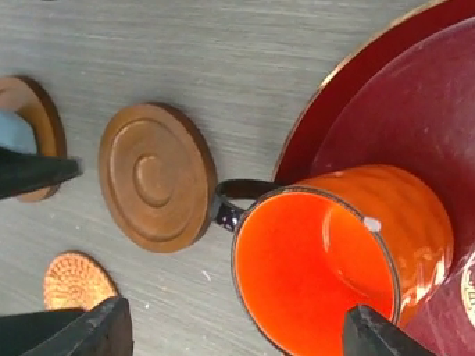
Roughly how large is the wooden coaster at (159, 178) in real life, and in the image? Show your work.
Actual size ≈ 10.5 cm
Edges: (143, 105), (172, 250)
Size in the image = √((172 - 143)² + (250 - 105)²) = 148 px
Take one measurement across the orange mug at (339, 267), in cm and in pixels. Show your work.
Actual size ≈ 10.6 cm
Edges: (233, 279), (450, 255)
Size in the image = √((450 - 233)² + (279 - 255)²) = 218 px
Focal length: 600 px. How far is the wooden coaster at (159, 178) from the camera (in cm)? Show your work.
Depth = focal length · actual size / size in the image = 600 · 10.5 / 148 = 42.6 cm
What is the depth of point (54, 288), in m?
0.555
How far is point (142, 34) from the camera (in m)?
0.416
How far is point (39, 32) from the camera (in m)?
0.480
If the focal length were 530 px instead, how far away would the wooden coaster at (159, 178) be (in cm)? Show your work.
Depth = focal length · actual size / size in the image = 530 · 10.5 / 148 = 37.6 cm
